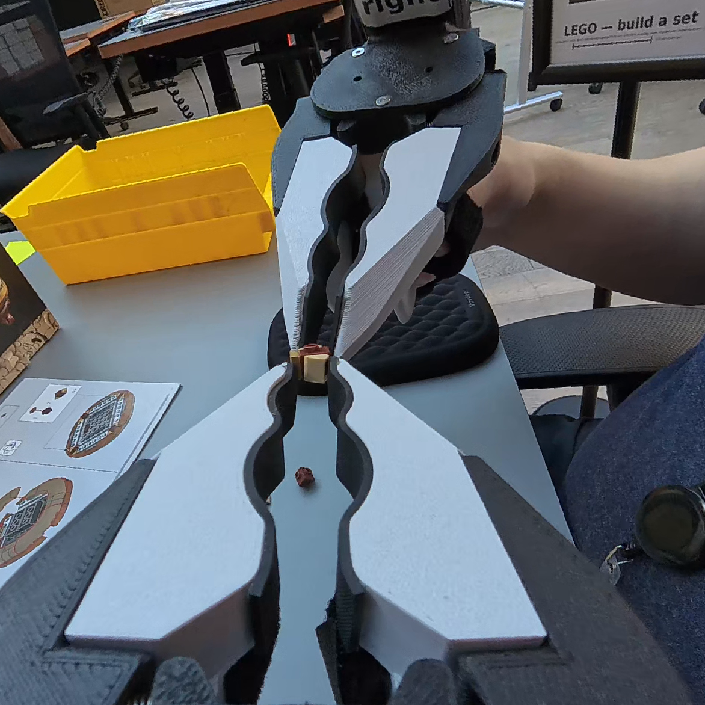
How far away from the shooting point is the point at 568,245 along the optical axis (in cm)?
32.6

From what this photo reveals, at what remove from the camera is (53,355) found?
473mm

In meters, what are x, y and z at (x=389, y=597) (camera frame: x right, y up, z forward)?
(0.005, -0.035, 0.066)

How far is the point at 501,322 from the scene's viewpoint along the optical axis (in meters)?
1.536

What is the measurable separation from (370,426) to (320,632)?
0.560 ft

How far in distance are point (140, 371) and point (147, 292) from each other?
0.146 meters

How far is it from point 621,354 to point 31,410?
0.522m

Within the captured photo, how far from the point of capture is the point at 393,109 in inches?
8.16

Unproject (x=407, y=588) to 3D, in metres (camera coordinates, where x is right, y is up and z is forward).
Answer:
(0.008, -0.035, 0.068)

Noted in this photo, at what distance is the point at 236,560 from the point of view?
0.070 metres

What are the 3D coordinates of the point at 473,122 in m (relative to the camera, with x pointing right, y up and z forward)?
(0.043, 0.083, 0.196)

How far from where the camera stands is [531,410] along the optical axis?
1.200m

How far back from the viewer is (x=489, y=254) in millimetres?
1858

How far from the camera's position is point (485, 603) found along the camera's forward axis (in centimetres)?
6.6

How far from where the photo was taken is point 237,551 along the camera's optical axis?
7.2 centimetres
